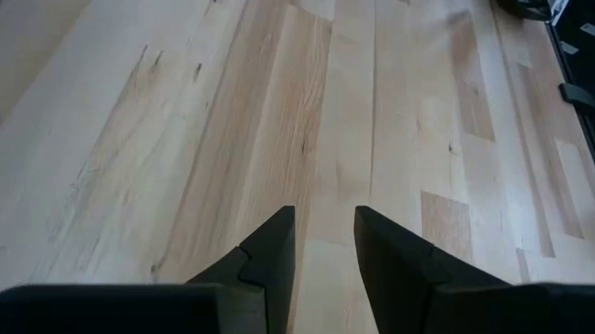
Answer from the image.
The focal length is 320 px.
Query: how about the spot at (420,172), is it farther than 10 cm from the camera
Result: Yep
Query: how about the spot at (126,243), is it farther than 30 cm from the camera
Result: Nope
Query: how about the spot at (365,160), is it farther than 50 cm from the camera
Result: Nope
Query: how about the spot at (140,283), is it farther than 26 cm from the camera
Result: Nope
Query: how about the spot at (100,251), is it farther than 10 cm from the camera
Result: Yep
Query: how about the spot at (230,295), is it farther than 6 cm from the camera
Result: Nope
